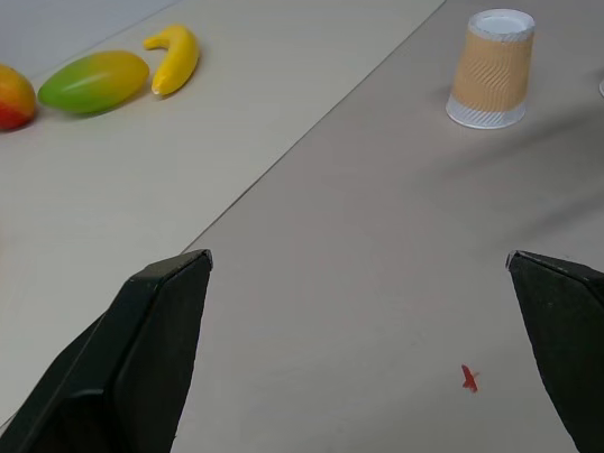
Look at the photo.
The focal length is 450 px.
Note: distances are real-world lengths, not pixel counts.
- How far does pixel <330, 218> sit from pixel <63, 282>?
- ~20.9 centimeters.
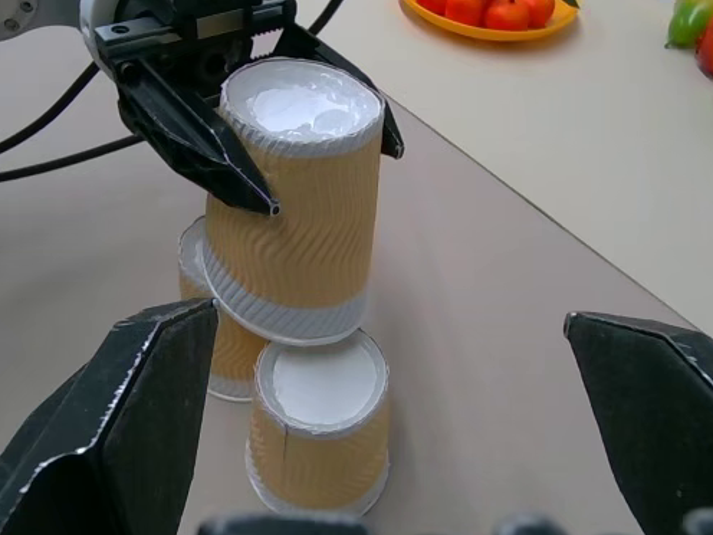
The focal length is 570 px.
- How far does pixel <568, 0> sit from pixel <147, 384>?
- ~66.9 centimeters.
